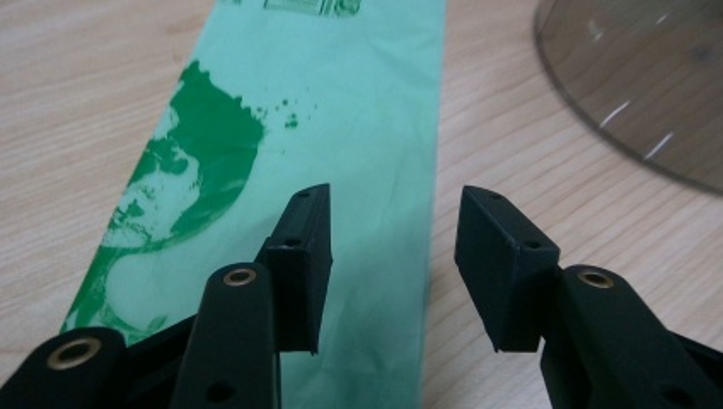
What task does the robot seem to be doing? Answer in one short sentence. It seems to be reaching with open jaws toward items on a table, perhaps to pick one up.
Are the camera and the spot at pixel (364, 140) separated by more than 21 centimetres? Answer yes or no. No.
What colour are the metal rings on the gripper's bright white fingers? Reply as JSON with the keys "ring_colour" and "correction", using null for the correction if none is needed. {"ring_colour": "brass", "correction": "The gripper's fingers are black, not white."}
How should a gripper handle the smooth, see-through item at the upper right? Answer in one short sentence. Grip it gently but securely, since its smooth surface could slip or get scratched.
